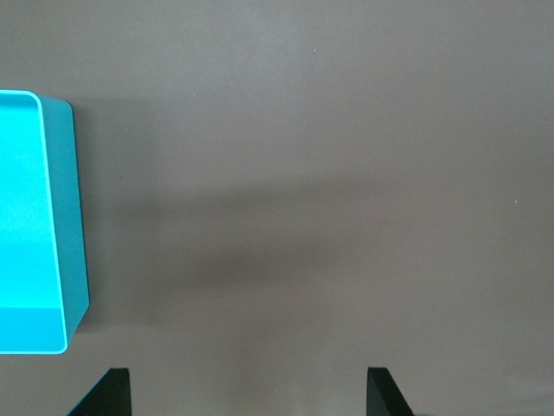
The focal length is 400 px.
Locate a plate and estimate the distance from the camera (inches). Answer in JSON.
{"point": null, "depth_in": null}
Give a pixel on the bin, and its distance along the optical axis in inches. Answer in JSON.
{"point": [62, 238], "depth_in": 17.3}
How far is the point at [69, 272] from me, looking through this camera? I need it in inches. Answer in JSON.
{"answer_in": 18.2}
